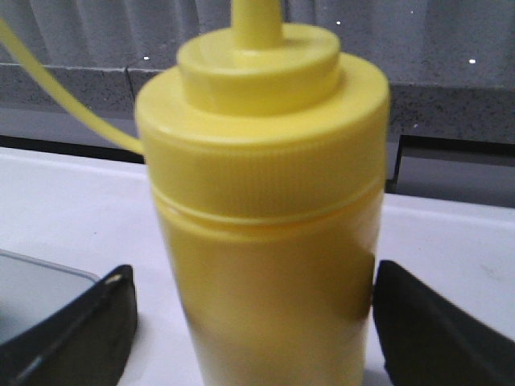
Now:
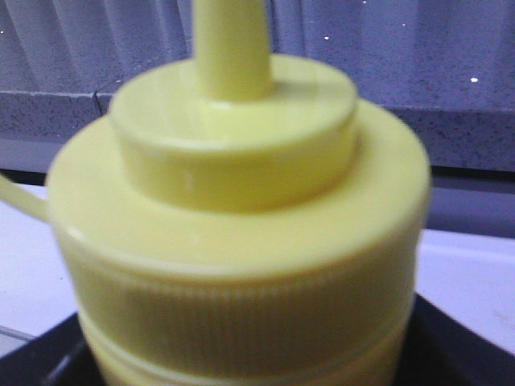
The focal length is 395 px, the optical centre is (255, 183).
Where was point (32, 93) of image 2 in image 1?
[68, 68]
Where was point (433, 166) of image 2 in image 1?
[432, 137]
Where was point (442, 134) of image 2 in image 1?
[440, 108]
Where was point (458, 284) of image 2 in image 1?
[450, 243]
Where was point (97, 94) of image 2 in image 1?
[128, 69]
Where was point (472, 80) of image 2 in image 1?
[470, 61]
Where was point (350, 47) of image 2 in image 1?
[360, 32]
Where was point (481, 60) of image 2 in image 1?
[481, 45]
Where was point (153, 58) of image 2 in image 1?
[176, 38]
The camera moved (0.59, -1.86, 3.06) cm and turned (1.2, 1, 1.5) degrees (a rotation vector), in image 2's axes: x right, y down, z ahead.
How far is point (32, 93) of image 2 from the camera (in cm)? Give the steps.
Match in image 1: (68, 68)
Lens distortion: small
With the camera's turn undone = (68, 68) rotated by (-1.2, -1, -1.5) degrees = (58, 81)
Parallax in x = 58 - 32 = 26 px
Pixels from centre = 58 - 255 = -197 px
Depth = (focal length * move right - pixels from centre * move ahead) / parallax = (395 * 0.59 - (-197) * 3.06) / 26 = (233.05 - (-602.82)) / 26 = 835.87 / 26 = 32.1 cm
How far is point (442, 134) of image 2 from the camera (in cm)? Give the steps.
Match in image 1: (440, 108)
Lens distortion: small
With the camera's turn undone = (440, 108) rotated by (-1.2, -1, -1.5) degrees = (429, 112)
Parallax in y = 112 - 134 = -22 px
Pixels from centre = 112 - 183 = -71 px
Depth = (focal length * move down - pixels from centre * move ahead) / parallax = (395 * (-1.86) - (-71) * 3.06) / (-22) = (-734.7 - (-217.26)) / (-22) = -517.44 / (-22) = 23.5 cm
